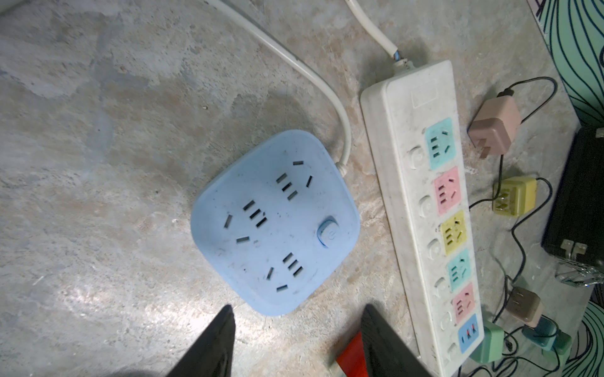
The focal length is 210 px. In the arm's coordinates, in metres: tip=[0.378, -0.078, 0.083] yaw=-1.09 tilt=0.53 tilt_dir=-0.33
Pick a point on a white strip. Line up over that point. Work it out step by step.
White strip: at (424, 212)
Going straight down, the gripper lands at: (271, 270)
Offset right in the image ≈ 0.139 m
Offset up in the image ≈ 0.024 m
Image right, in the arm's axes = (cos(yaw), sin(yaw)) = (cos(-1.09), sin(-1.09)) = (0.462, -0.887)
Image up, in the arm's axes = (-sin(yaw), cos(yaw)) = (0.887, 0.462)
Move = offset right × image right + offset up × image up = 0.139 × (0.462, -0.887) + 0.024 × (0.887, 0.462) = (0.086, -0.112) m
Goal = tip + move = (0.378, -0.078) + (0.086, -0.112) = (0.464, -0.190) m
Length of the move = √(0.086² + (-0.112)²) = 0.141 m
Lined up to begin with (within 0.02 m)? 0.141 ≥ 0.02, so no
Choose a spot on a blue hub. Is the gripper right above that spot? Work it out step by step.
Blue hub: at (274, 225)
Going straight down, the gripper lands at: (271, 270)
Offset right in the image ≈ 0.002 m
Offset up in the image ≈ 0.027 m
Image right, in the arm's axes = (cos(yaw), sin(yaw)) = (cos(-1.09), sin(-1.09)) = (0.462, -0.887)
Image up, in the arm's axes = (-sin(yaw), cos(yaw)) = (0.887, 0.462)
Move = offset right × image right + offset up × image up = 0.002 × (0.462, -0.887) + 0.027 × (0.887, 0.462) = (0.025, 0.011) m
Goal = tip + move = (0.378, -0.078) + (0.025, 0.011) = (0.403, -0.067) m
Length of the move = √(0.025² + 0.011²) = 0.027 m
Lined up (within 0.02 m)? 0.027 ≥ 0.02, so no
